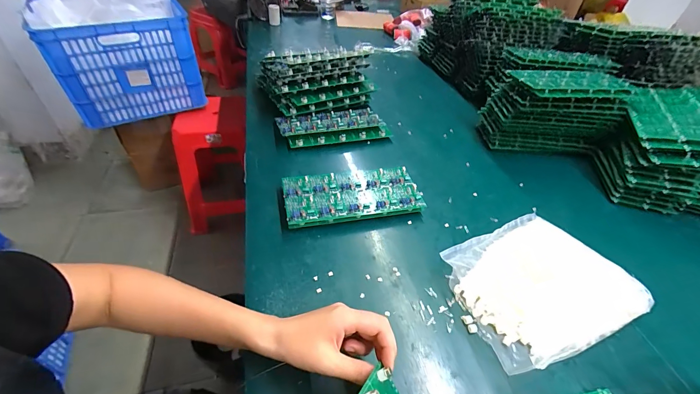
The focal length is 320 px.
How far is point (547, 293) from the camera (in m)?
0.410
